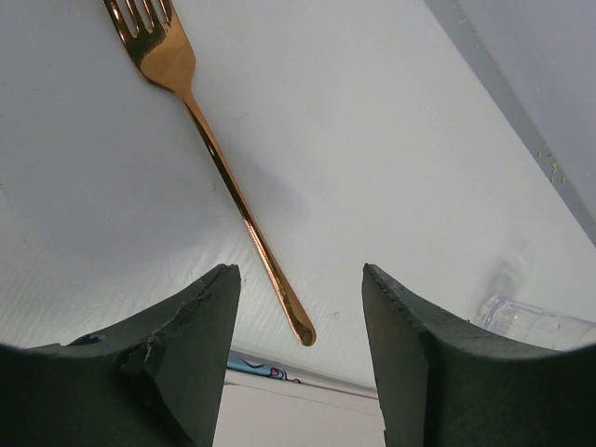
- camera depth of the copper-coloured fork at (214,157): 16.3 centimetres
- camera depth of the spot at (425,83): 21.5 centimetres
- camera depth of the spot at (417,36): 20.4 centimetres
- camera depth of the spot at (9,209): 13.0 centimetres
